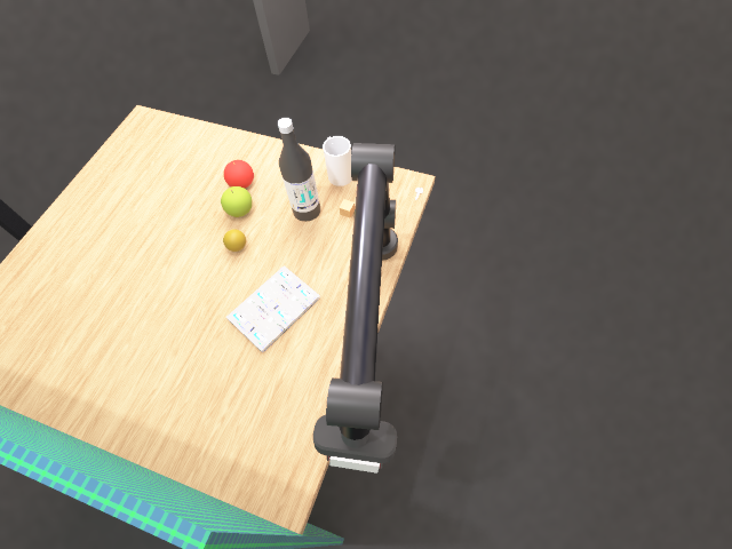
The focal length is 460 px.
### quick q: the mug seen at (x=337, y=164) under 0.7 m from the cam? Answer yes or no.
no

### How far apart, point to point, are pixel (x=564, y=245) and the mug seen at (x=337, y=164)? In meters, please.
about 1.38 m

### what depth is pixel (x=578, y=491) at
In meters, please.
about 1.64 m

### Is the bottle seen at (x=297, y=175) or pixel (x=135, y=191) the nearer one?
the bottle seen at (x=297, y=175)

### How far is the book seen at (x=273, y=308) to pixel (x=109, y=535)? In meters, please.
about 1.22 m

### Which has the larger depth value, the ball seen at (x=235, y=240) or pixel (x=109, y=535)?
pixel (x=109, y=535)

### How far apart, point to point, are the ball seen at (x=235, y=240) and pixel (x=615, y=225)? In meters, please.
about 1.84 m

